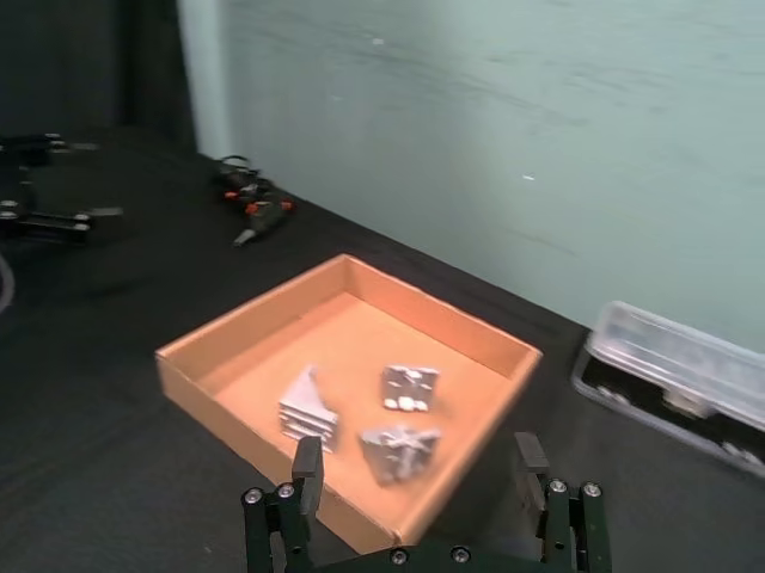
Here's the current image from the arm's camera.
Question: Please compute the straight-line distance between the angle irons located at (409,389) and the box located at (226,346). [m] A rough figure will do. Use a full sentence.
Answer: Measured point to point, the angle irons and the box are 0.14 metres apart.

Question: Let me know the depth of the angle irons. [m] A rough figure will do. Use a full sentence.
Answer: The angle irons are at a depth of 0.34 metres.

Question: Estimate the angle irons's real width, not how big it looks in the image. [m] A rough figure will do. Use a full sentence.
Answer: The angle irons are approximately 0.04 metres in width.

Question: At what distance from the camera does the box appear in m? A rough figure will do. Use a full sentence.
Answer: Seen from the camera, the box lies at a depth of 0.36 metres.

